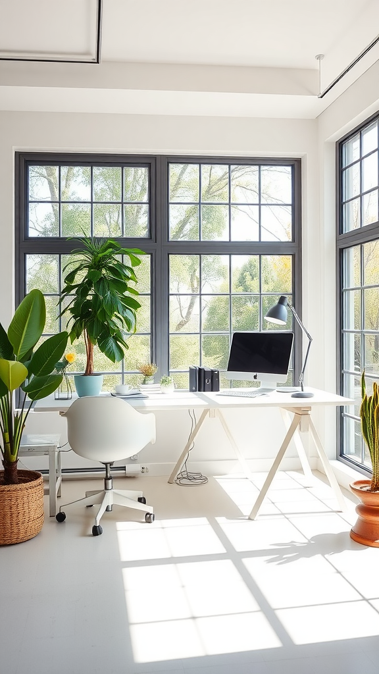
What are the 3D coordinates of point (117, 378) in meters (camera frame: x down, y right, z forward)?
(0.34, -0.60, 4.68)

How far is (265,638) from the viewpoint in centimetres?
218

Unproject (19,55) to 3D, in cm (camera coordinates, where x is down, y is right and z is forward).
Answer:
(-189, -114, 377)

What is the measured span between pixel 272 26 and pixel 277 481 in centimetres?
324

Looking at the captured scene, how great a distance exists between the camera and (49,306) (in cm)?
464

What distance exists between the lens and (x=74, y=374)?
460cm

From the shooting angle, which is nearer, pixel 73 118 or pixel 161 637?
pixel 161 637

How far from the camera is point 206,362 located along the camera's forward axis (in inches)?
190

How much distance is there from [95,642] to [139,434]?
1.36 metres

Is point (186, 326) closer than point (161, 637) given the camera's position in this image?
No

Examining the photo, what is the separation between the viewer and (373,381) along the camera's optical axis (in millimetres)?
4059

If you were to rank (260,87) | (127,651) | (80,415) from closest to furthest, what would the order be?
(127,651) < (80,415) < (260,87)

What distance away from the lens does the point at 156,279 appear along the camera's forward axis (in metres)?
4.71

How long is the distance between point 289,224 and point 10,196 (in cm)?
234

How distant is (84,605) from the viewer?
8.05 ft

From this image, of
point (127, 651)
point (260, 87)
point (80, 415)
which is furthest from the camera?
point (260, 87)

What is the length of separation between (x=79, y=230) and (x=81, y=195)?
0.29m

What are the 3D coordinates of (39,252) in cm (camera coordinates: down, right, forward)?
(-69, -123, 461)

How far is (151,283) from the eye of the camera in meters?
4.74

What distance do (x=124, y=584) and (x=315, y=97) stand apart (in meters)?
3.61

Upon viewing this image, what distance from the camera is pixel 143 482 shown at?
4430mm

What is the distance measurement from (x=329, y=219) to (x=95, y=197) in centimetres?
195
